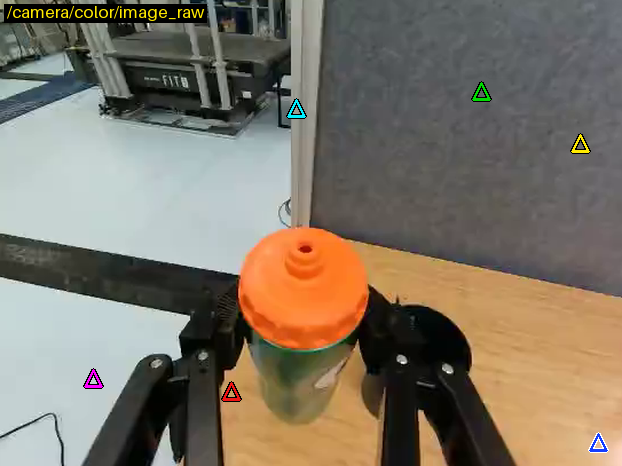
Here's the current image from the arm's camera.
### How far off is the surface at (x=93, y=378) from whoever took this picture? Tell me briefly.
The camera is 100.3cm from the surface at (x=93, y=378).

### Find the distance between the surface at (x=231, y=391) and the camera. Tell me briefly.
39.0cm, roughly.

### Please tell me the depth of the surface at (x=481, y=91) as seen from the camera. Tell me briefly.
The depth is 41.0cm.

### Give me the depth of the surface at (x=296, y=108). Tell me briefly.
About 47.4cm from the camera.

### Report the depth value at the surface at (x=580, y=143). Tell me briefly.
Roughly 42.0cm from the viewpoint.

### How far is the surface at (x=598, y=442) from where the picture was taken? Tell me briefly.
Depth: 36.1cm.

